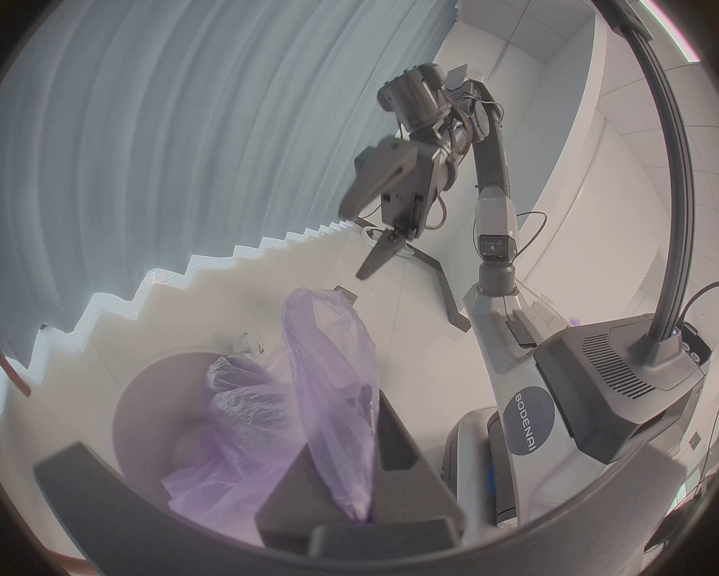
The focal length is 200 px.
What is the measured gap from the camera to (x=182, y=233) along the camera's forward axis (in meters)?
0.49

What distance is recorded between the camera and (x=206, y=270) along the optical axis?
665 millimetres

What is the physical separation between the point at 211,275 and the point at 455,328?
52.66 inches

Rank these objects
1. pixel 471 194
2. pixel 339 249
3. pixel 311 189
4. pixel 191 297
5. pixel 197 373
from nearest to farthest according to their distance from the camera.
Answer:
pixel 197 373 → pixel 191 297 → pixel 311 189 → pixel 339 249 → pixel 471 194

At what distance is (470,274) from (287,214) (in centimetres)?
124.1

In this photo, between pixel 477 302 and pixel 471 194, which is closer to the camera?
pixel 477 302

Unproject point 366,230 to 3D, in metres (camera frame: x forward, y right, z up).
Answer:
(1.977, 0.069, 0.569)

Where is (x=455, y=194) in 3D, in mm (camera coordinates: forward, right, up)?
(1868, 988, 959)

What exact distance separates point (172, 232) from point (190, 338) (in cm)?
32.9

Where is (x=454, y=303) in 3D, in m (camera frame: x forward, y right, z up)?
(1.344, 0.661, -0.108)

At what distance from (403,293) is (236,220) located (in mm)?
1013

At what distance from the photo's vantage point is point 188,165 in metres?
0.39

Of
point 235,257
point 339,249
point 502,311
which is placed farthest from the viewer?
point 339,249

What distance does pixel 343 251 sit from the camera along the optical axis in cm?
140.5

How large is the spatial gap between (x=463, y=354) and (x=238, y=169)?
132.5 cm

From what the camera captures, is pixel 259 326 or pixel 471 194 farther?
pixel 471 194

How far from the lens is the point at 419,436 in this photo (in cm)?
53.7

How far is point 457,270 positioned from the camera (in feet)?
5.24

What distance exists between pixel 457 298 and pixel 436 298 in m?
0.18

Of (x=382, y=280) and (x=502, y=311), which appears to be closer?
(x=502, y=311)

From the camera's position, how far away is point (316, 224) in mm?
1363

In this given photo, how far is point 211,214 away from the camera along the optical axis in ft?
1.93

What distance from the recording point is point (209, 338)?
47.2 cm
